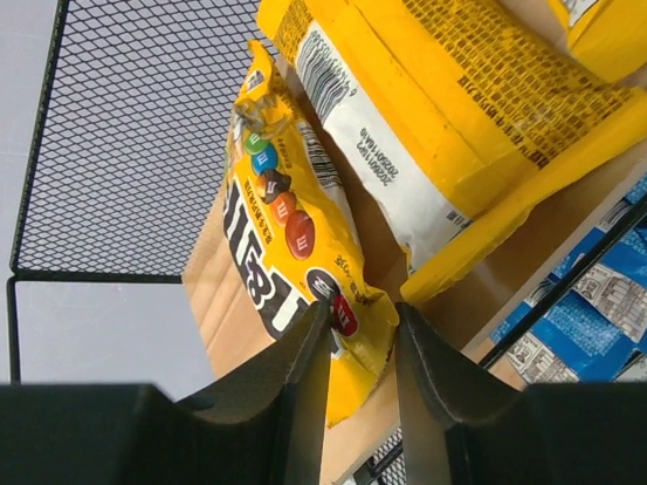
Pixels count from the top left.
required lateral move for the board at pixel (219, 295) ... left
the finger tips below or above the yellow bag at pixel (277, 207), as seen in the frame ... below
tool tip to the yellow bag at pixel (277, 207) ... 3.9 cm
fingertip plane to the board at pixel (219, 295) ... 5.7 cm
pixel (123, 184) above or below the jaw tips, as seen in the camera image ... above
